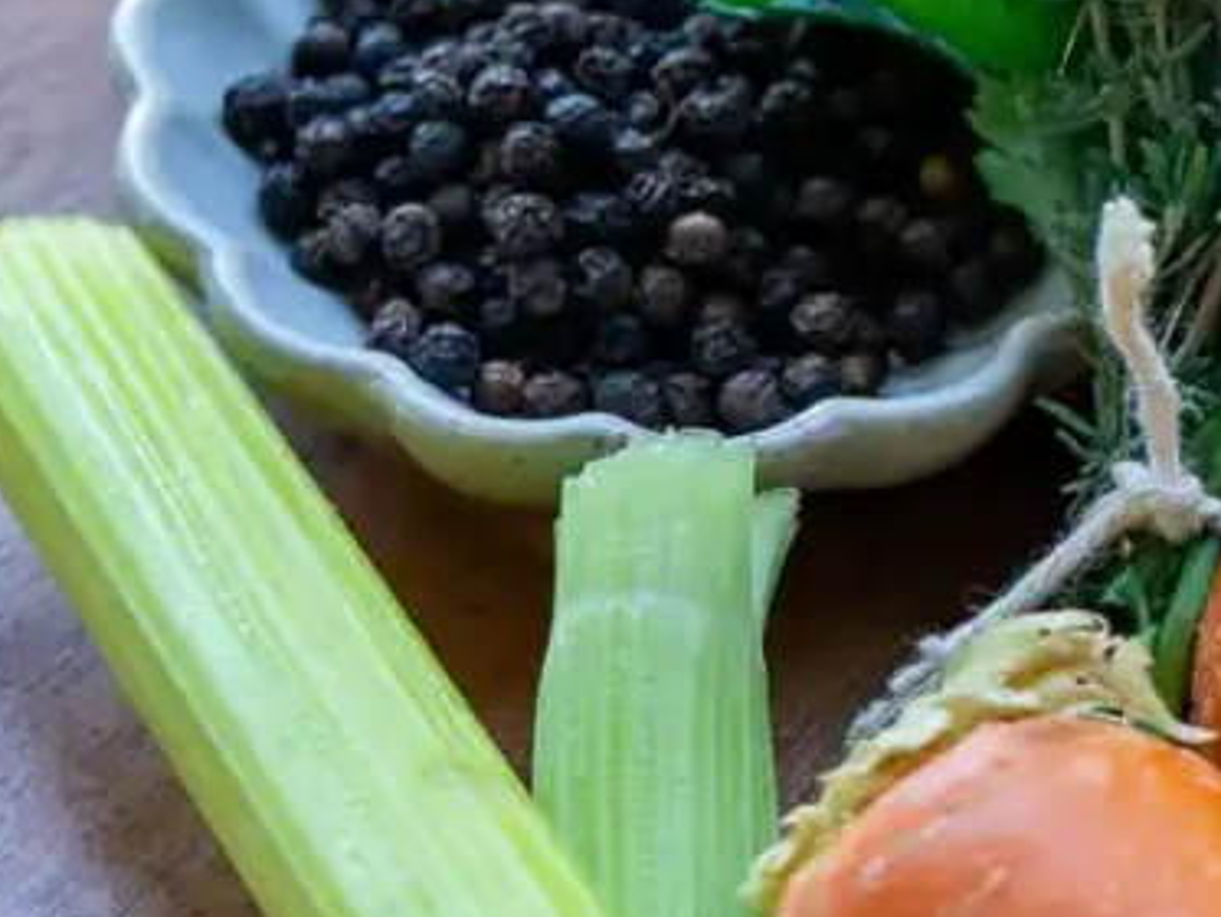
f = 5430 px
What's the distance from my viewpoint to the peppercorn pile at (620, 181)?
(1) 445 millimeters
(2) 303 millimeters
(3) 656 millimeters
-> (1) 445 millimeters
